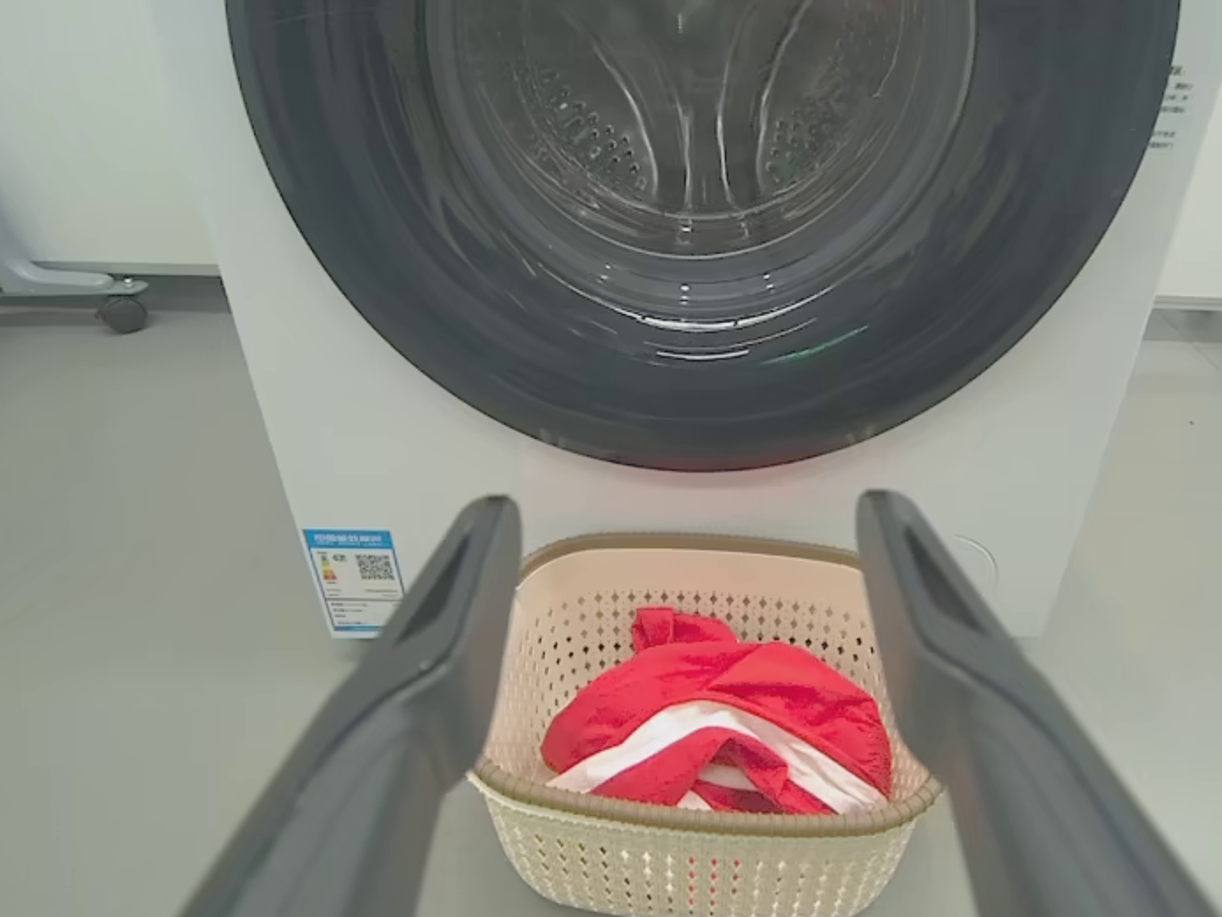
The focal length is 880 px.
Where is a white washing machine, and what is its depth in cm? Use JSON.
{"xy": [692, 82], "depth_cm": 47.7}
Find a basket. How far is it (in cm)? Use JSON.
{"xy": [621, 857], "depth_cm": 43.2}
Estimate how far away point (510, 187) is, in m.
0.499
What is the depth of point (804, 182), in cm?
49.8
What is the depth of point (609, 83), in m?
0.482
